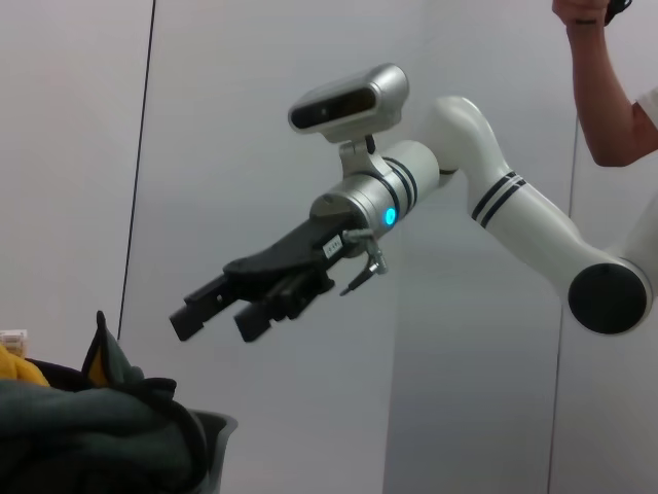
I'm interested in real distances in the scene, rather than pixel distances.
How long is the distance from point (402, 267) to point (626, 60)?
68.6cm

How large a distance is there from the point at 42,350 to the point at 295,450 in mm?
364

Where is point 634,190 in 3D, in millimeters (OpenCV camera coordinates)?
(689, -131, 1393)

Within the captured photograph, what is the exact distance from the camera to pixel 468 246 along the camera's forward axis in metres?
1.386

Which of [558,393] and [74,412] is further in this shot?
[558,393]

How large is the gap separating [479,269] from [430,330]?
174mm

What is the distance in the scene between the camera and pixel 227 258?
91.2 centimetres

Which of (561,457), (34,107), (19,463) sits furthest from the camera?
(561,457)

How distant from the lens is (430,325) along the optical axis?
1.378 meters

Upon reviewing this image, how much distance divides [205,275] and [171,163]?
0.565ft

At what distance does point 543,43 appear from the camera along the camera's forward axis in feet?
4.671

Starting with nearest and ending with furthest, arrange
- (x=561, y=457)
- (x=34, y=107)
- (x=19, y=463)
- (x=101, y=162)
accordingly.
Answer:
(x=19, y=463) → (x=34, y=107) → (x=101, y=162) → (x=561, y=457)

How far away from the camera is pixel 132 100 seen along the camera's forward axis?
34.67 inches

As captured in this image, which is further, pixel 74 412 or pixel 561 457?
pixel 561 457

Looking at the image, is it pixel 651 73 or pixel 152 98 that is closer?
pixel 152 98

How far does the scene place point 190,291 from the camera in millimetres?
912

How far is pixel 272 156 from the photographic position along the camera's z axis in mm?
911

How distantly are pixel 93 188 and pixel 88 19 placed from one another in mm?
206

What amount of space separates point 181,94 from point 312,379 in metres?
0.453

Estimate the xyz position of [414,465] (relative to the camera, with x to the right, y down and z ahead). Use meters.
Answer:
(0.201, 0.467, 1.366)

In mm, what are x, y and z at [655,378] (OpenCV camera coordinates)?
(714, 274, 1355)

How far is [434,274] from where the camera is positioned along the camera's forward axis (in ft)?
4.547

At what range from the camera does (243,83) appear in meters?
0.906
